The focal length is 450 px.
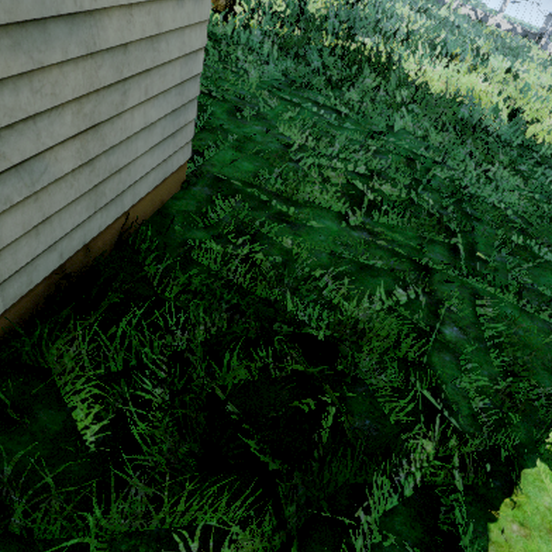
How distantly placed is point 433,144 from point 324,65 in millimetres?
4066

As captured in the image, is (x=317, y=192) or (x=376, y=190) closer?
(x=317, y=192)

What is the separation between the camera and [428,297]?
528cm

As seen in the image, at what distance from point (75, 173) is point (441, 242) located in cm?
488

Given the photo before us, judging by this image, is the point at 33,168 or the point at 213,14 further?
the point at 213,14

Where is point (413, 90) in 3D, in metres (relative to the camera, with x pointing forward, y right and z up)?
(12.01, 3.68, 4.90)

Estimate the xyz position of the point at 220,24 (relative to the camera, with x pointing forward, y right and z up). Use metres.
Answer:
(11.69, -1.35, 6.25)

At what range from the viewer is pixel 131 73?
3653mm

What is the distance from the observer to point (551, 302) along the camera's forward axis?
5944mm

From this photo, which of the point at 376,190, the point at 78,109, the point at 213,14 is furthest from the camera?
the point at 213,14

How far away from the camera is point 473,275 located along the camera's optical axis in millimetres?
5955

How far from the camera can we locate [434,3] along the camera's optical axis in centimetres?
3226

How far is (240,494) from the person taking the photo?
9.80 feet

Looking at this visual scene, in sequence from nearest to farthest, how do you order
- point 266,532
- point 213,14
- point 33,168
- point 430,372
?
1. point 266,532
2. point 33,168
3. point 430,372
4. point 213,14

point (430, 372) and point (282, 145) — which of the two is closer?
point (430, 372)

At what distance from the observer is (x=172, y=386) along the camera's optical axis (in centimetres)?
346

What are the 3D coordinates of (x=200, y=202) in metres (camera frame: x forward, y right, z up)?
(5.60, -0.90, 0.89)

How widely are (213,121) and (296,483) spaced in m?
6.14

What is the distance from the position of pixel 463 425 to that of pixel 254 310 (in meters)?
2.21

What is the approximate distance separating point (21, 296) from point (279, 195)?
365cm

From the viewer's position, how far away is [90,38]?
3052mm

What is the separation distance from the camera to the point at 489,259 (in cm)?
627

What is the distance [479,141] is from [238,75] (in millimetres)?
5360
